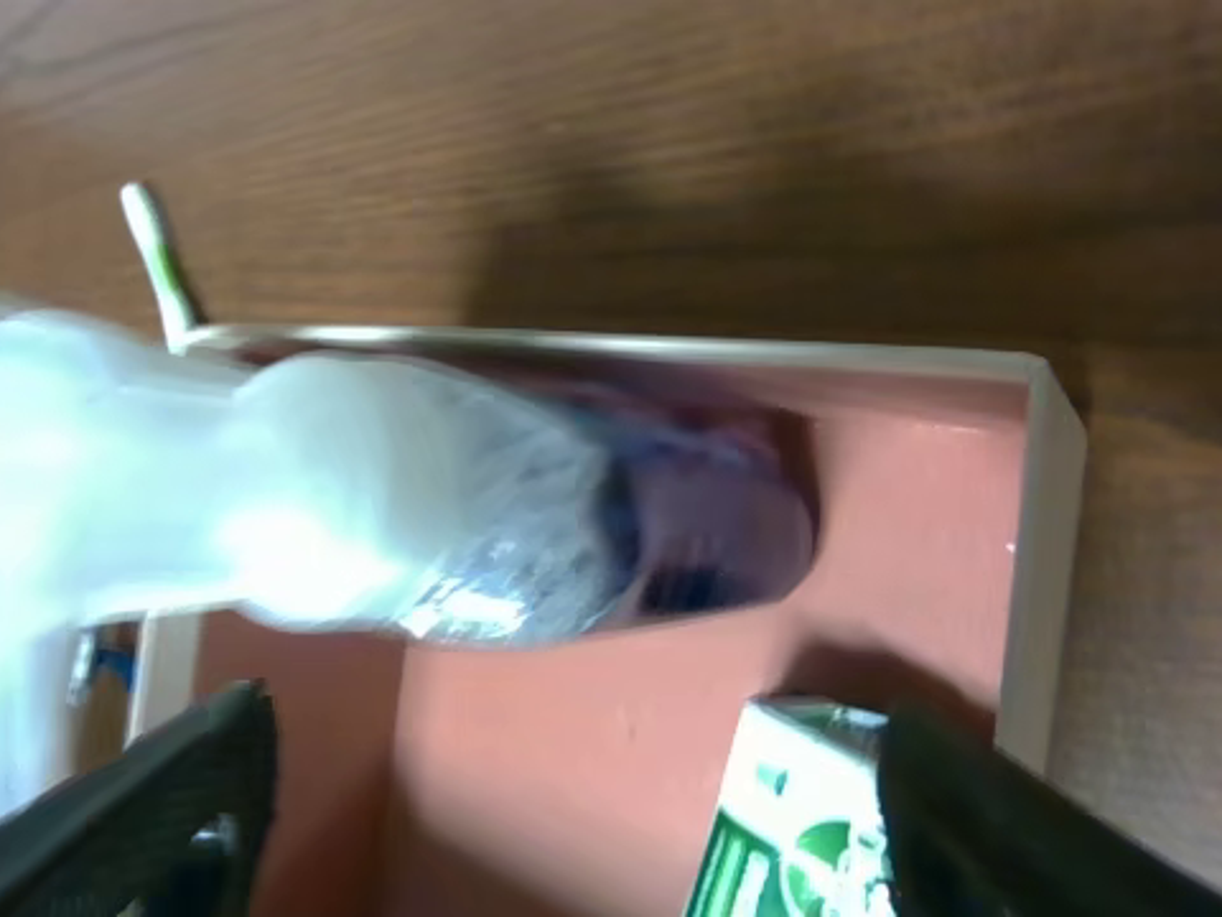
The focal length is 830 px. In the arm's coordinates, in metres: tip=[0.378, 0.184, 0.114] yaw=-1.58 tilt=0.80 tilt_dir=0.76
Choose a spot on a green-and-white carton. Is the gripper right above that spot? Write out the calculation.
Green-and-white carton: pixel (793, 864)
Where the gripper would land: (870, 652)
Error right in the image ≈ -0.009 m
Error up in the image ≈ -0.042 m
Image right, in the arm's axes = (cos(yaw), sin(yaw)) = (cos(-1.58), sin(-1.58)) = (-0.009, -1.000)
Image up, in the arm's axes = (-sin(yaw), cos(yaw)) = (1.000, -0.009)
Move = error right * image right + error up * image up = -0.009 * (-0.009, -1.000) + (-0.042) * (1.000, -0.009) = (-0.042, 0.009) m
New position = tip + move = (0.378, 0.184) + (-0.042, 0.009) = (0.336, 0.193) m
Distance to move = sqrt((-0.042)^2 + 0.009^2) = 0.043 m
Lined up (within 0.02 m)? 0.043 >= 0.02, so no
